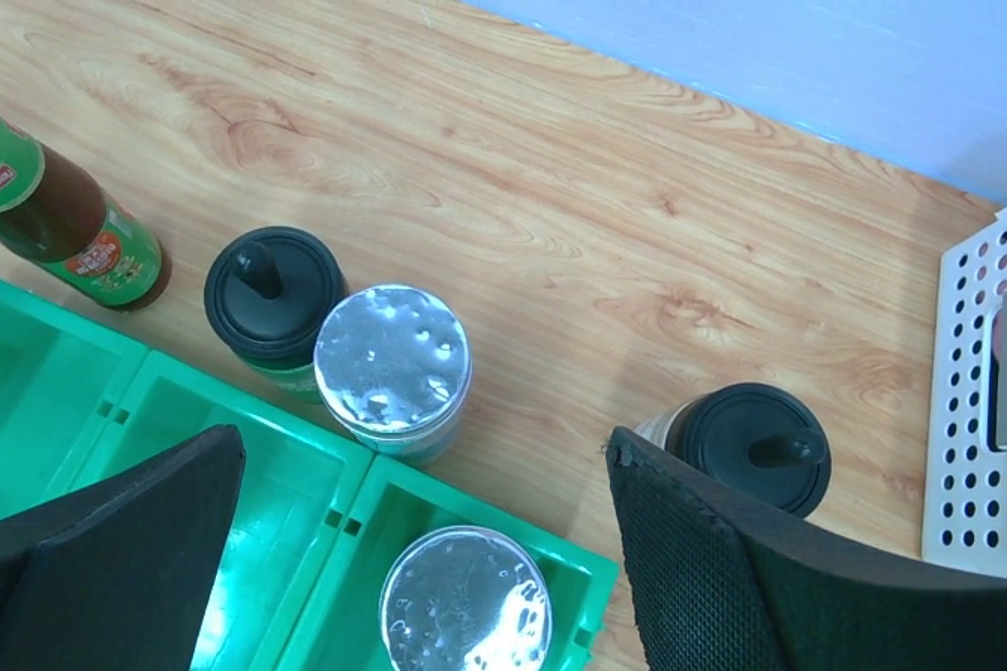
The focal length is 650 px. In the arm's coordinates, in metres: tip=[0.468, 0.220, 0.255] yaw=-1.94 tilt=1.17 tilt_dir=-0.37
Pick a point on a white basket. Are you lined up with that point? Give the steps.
White basket: pixel (985, 486)
Where the gripper would land if lowered straight down: (429, 496)
Error right in the picture ~ 0.275 m
Error up in the picture ~ 0.008 m
Picture right, in the arm's axes = (cos(yaw), sin(yaw)) = (cos(-1.94), sin(-1.94)) = (-0.361, -0.933)
Picture up, in the arm's axes = (-sin(yaw), cos(yaw)) = (0.933, -0.361)
Move = error right * picture right + error up * picture up = 0.275 * (-0.361, -0.933) + 0.008 * (0.933, -0.361) = (-0.092, -0.259) m
New position = tip + move = (0.468, 0.220) + (-0.092, -0.259) = (0.376, -0.039) m
Length of the move = sqrt((-0.092)**2 + (-0.259)**2) = 0.275 m
Lined up (within 0.02 m)? 0.275 >= 0.02, so no
